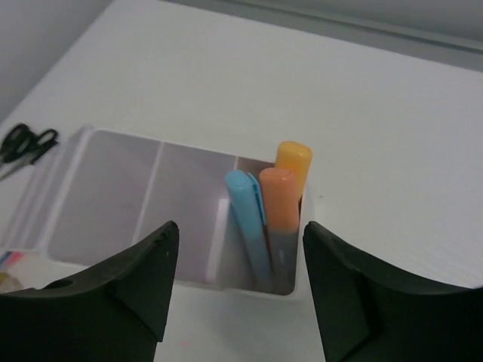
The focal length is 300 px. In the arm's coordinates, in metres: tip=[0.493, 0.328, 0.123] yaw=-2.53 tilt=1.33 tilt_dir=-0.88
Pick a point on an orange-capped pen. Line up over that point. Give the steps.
Orange-capped pen: at (277, 181)
Going straight down, the gripper lands at: (274, 262)
Offset right in the picture ≈ 0.017 m
Offset up in the picture ≈ 0.036 m
Picture right, in the arm's axes = (cos(yaw), sin(yaw)) = (cos(-2.53), sin(-2.53)) = (-0.819, -0.574)
Picture up, in the arm's axes = (-sin(yaw), cos(yaw)) = (0.574, -0.819)
Move = offset right × picture right + offset up × picture up = 0.017 × (-0.819, -0.574) + 0.036 × (0.574, -0.819) = (0.007, -0.039) m
Goal = tip + move = (0.493, 0.328) + (0.007, -0.039) = (0.500, 0.289) m
Length of the move = √(0.007² + (-0.039)²) = 0.040 m
Already lined up (within 0.02 m)? 0.040 ≥ 0.02, so no
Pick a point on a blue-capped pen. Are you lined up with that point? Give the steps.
Blue-capped pen: at (244, 188)
Going straight down, the gripper lands at: (274, 262)
Offset right in the picture ≈ -0.004 m
Offset up in the picture ≈ 0.033 m
Picture right, in the arm's axes = (cos(yaw), sin(yaw)) = (cos(-2.53), sin(-2.53)) = (-0.819, -0.574)
Picture up, in the arm's axes = (-sin(yaw), cos(yaw)) = (0.574, -0.819)
Move = offset right × picture right + offset up × picture up = -0.004 × (-0.819, -0.574) + 0.033 × (0.574, -0.819) = (0.022, -0.025) m
Goal = tip + move = (0.493, 0.328) + (0.022, -0.025) = (0.515, 0.303) m
Length of the move = √(0.022² + (-0.025)²) = 0.033 m
Lined up (within 0.02 m)? 0.033 ≥ 0.02, so no
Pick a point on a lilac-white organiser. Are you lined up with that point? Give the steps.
Lilac-white organiser: at (108, 186)
Going straight down, the gripper lands at: (274, 262)
Offset right in the picture ≈ -0.112 m
Offset up in the picture ≈ 0.053 m
Picture right, in the arm's axes = (cos(yaw), sin(yaw)) = (cos(-2.53), sin(-2.53)) = (-0.819, -0.574)
Picture up, in the arm's axes = (-sin(yaw), cos(yaw)) = (0.574, -0.819)
Move = offset right × picture right + offset up × picture up = -0.112 × (-0.819, -0.574) + 0.053 × (0.574, -0.819) = (0.122, 0.021) m
Goal = tip + move = (0.493, 0.328) + (0.122, 0.021) = (0.615, 0.349) m
Length of the move = √(0.122² + 0.021²) = 0.124 m
Lined up (within 0.02 m)? 0.124 ≥ 0.02, so no
